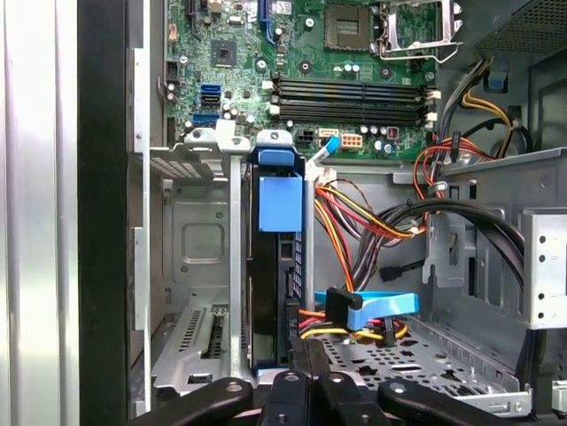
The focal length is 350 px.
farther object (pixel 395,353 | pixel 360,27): pixel 360,27
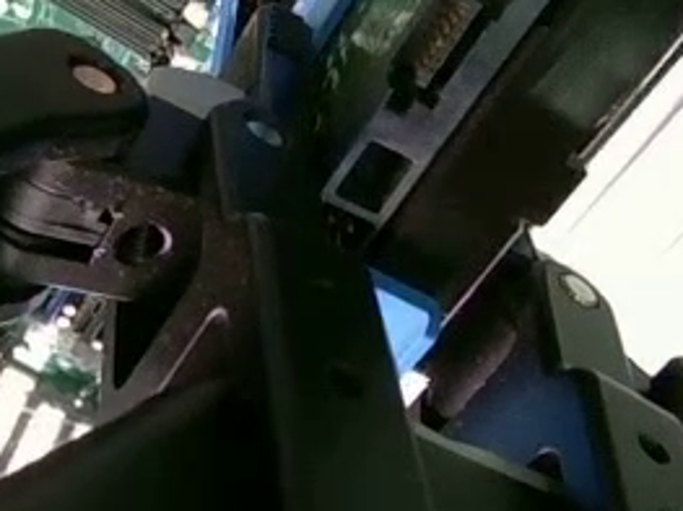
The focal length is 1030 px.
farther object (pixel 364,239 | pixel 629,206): pixel 629,206
